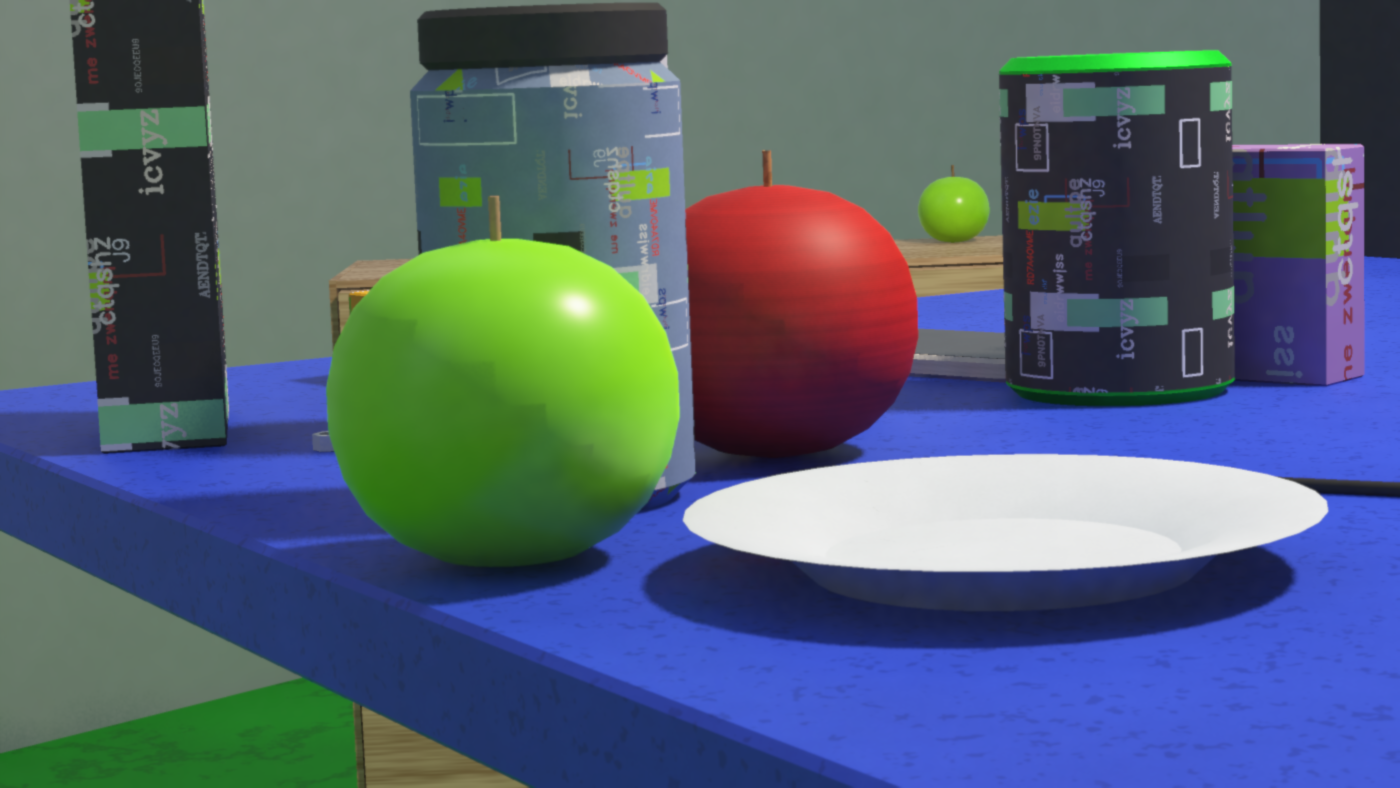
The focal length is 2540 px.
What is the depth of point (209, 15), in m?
3.46
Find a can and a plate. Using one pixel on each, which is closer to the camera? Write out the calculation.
Can: pixel (1117, 227), depth ≈ 79.0 cm
Plate: pixel (1005, 526), depth ≈ 58.9 cm
Compare the depths: 58.9 < 79.0
Answer: plate
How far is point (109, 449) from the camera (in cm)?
78.2
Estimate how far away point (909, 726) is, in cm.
43.5
